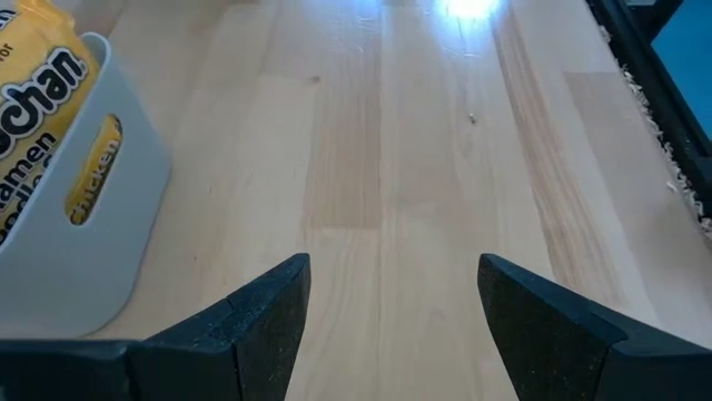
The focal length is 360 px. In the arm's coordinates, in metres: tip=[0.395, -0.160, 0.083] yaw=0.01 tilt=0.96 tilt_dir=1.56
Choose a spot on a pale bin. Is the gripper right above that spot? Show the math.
Pale bin: at (77, 223)
Where the gripper would land: (376, 340)
Error right in the picture: about -0.130 m
Error up in the picture: about 0.033 m
Picture right, in the arm's axes = (cos(yaw), sin(yaw)) = (cos(0.01), sin(0.01)) = (1.000, 0.010)
Picture up, in the arm's axes = (-sin(yaw), cos(yaw)) = (-0.010, 1.000)
Move = error right * picture right + error up * picture up = -0.130 * (1.000, 0.010) + 0.033 * (-0.010, 1.000) = (-0.130, 0.032) m
Goal = tip + move = (0.395, -0.160) + (-0.130, 0.032) = (0.265, -0.128) m
Length of the move = sqrt((-0.130)^2 + 0.032^2) = 0.134 m
Lined up (within 0.02 m)? 0.134 >= 0.02, so no
